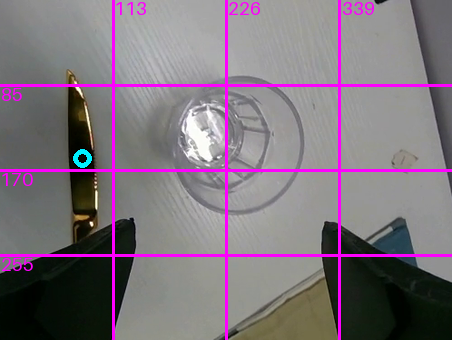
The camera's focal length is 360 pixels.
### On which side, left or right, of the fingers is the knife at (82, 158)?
left

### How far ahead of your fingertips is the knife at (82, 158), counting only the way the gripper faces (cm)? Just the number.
10.4

